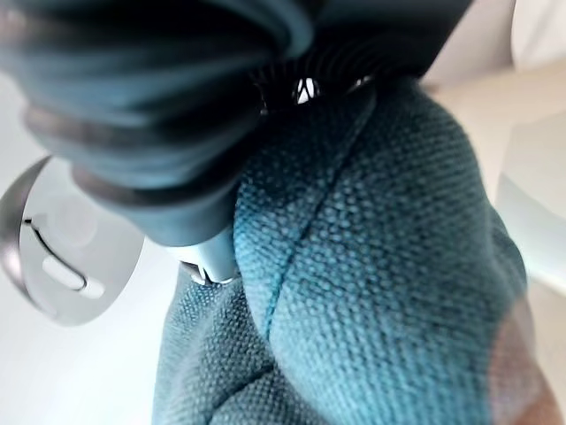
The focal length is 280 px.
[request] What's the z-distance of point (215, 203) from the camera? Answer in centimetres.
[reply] 6.9
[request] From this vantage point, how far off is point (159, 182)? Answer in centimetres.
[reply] 6.3
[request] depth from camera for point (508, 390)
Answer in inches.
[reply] 2.2
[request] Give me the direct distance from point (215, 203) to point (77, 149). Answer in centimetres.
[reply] 3.0
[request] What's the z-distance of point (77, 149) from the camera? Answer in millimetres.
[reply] 56
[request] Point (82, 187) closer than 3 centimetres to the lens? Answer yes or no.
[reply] no
